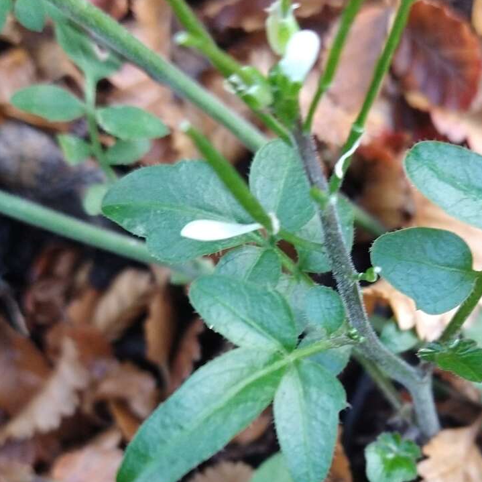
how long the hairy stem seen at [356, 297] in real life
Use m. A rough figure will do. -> Roughly 0.04 metres
